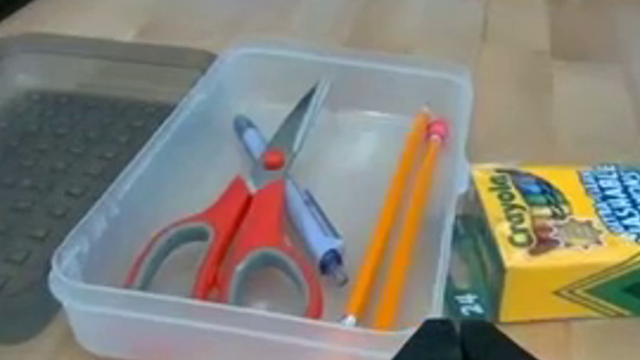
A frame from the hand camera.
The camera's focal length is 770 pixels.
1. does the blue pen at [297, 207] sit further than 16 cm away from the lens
yes
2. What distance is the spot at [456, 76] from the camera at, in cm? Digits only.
42.3
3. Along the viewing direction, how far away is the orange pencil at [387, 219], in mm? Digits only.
331
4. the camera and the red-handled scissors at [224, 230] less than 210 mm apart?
no
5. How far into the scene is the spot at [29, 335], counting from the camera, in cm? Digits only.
29.2
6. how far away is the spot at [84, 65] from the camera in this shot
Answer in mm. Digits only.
480
